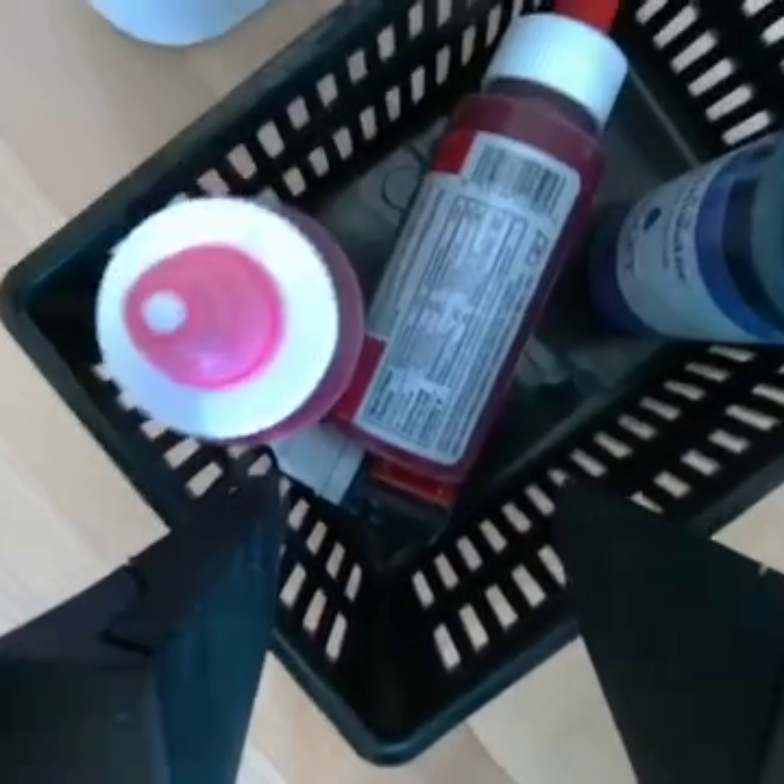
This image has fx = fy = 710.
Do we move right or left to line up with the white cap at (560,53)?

Right.

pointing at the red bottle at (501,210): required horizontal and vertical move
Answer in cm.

Translate 1.6cm to the right and 4.0cm up.

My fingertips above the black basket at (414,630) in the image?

Yes.

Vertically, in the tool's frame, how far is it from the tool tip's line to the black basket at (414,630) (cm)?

4.5cm down in the wrist view.

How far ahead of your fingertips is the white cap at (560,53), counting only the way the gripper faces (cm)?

The white cap at (560,53): 4.8cm.

